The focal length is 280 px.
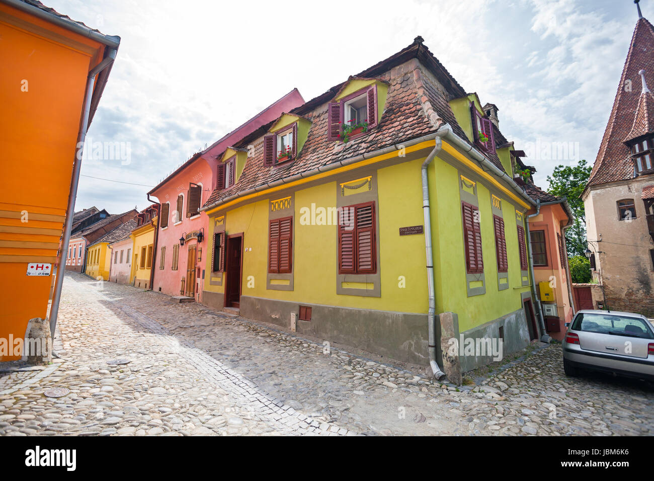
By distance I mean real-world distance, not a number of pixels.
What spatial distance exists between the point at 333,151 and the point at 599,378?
813 cm

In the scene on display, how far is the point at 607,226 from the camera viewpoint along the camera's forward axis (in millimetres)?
22188

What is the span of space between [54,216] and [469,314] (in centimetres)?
839

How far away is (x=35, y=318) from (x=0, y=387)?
4.18 ft

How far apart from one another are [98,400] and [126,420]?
32.4 inches

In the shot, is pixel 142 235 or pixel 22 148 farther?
pixel 142 235

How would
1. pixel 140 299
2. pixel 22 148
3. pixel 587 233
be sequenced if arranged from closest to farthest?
1. pixel 22 148
2. pixel 140 299
3. pixel 587 233

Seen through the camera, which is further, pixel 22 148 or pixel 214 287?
pixel 214 287

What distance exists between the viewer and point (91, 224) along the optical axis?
43625 mm

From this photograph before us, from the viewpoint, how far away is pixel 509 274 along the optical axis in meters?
9.30

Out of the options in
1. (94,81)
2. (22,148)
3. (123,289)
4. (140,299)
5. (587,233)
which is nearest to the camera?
(22,148)

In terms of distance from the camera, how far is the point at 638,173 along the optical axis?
20641 mm

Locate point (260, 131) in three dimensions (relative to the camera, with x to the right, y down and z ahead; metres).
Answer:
(-2.63, -4.30, 11.23)

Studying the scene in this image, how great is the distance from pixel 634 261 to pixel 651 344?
74.3 feet

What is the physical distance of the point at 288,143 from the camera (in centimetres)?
939

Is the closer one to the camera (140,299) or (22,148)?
(22,148)

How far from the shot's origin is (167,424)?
3203mm

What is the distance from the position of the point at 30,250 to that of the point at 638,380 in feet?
38.4

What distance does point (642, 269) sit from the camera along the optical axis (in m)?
20.5

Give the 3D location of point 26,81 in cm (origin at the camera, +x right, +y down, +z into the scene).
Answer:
(-542, -287, 512)

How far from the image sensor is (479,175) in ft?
25.5

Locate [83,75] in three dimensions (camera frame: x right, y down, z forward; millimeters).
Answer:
(-4815, -3262, 5625)

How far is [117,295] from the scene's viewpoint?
1625 cm
